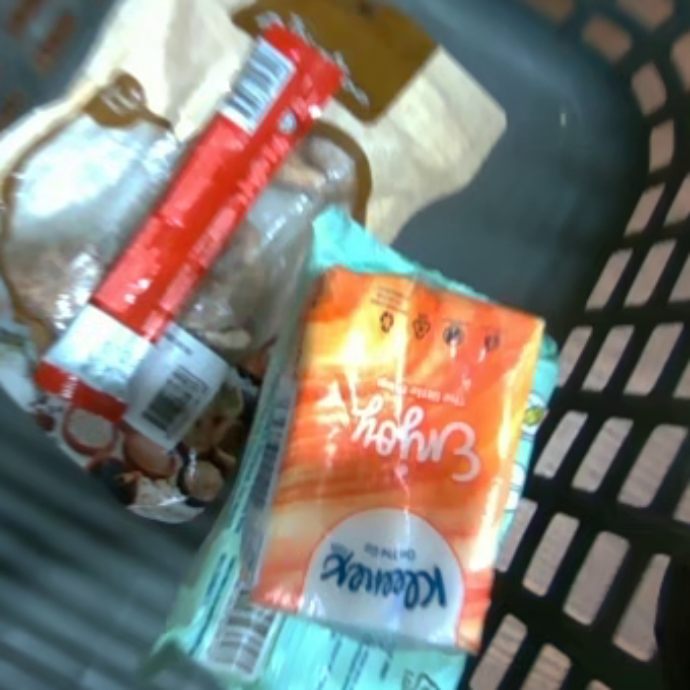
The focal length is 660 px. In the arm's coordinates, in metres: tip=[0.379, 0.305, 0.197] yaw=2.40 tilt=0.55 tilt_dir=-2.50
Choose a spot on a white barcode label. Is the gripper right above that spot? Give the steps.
White barcode label: pixel (266, 72)
Where the gripper would land: (269, 527)
Offset right in the picture ≈ 0.004 m
Offset up in the picture ≈ 0.148 m
Picture right, in the arm's axes = (cos(yaw), sin(yaw)) = (cos(2.40), sin(2.40)) = (-0.737, 0.675)
Picture up, in the arm's axes = (-sin(yaw), cos(yaw)) = (-0.675, -0.737)
Move = offset right · picture right + offset up · picture up = 0.004 · (-0.737, 0.675) + 0.148 · (-0.675, -0.737) = (-0.103, -0.106) m
Goal = tip + move = (0.379, 0.305) + (-0.103, -0.106) = (0.276, 0.199) m
Distance to move = √((-0.103)² + (-0.106)²) = 0.148 m
Lined up (within 0.02 m)? 0.148 ≥ 0.02, so no
